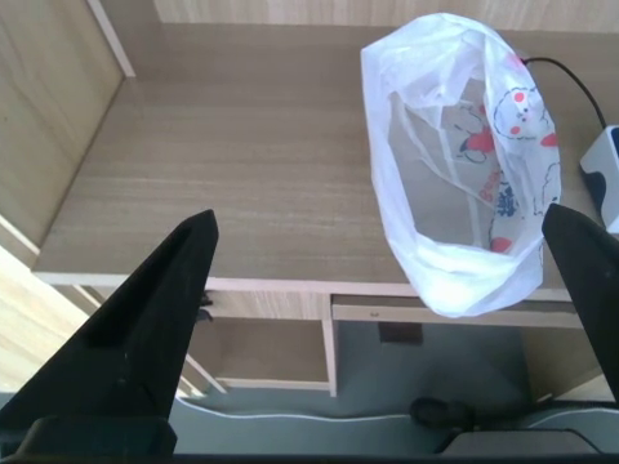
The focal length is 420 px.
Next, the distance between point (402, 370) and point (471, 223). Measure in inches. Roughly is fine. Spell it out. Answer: Twenty-eight inches.
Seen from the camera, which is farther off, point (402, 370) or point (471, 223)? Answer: Point (402, 370).
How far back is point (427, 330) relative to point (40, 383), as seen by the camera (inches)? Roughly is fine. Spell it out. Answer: Forty-two inches.
